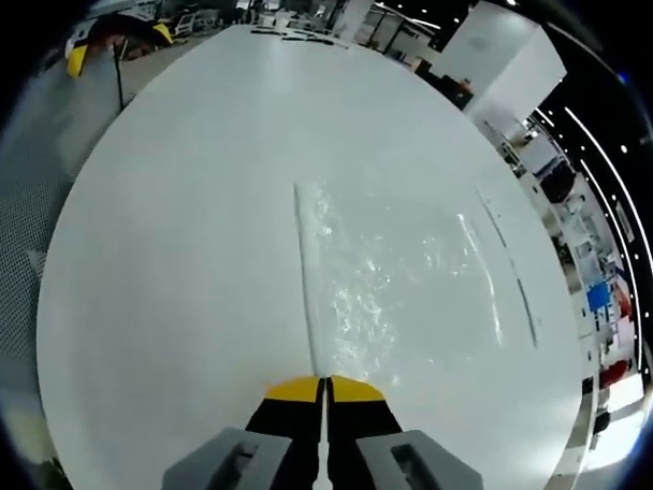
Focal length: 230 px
[request] Please estimate how far the spot at (444, 299) lies from the spot at (461, 313).
A: 6 centimetres
B: 3 centimetres
[reply] B: 3 centimetres
[request] More than 300 centimetres between the camera and the spot at (482, 115)?
A: No
B: Yes
[reply] A: No
[request] Range to the spot at (273, 115)?
A: 24 centimetres
B: 12 centimetres
[reply] A: 24 centimetres
[request] How far away does the spot at (461, 313) sit from the point where this was shot?
A: 18 centimetres
B: 87 centimetres
C: 40 centimetres
[reply] A: 18 centimetres
[request] From the camera's point of view, is the spot at (474, 401) or the spot at (281, 110) farther away?
A: the spot at (281, 110)
B: the spot at (474, 401)
[reply] A: the spot at (281, 110)
[request] What's the camera depth reading for the spot at (397, 106)?
A: 42 centimetres
B: 83 centimetres
[reply] A: 42 centimetres
[request] need distance the spot at (273, 115) to the spot at (281, 110)
A: 2 centimetres
B: 9 centimetres
C: 4 centimetres
[reply] A: 2 centimetres
